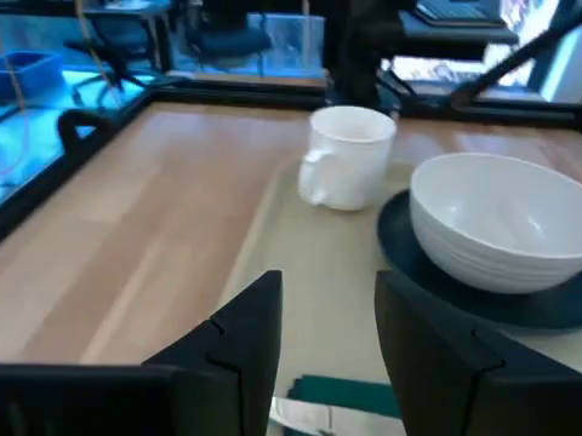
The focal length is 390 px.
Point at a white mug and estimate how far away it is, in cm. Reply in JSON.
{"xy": [347, 154], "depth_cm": 38.0}
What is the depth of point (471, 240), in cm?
27.4
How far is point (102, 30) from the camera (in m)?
2.578
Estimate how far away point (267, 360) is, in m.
0.082
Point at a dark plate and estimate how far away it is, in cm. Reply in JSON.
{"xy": [568, 308], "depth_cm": 30.3}
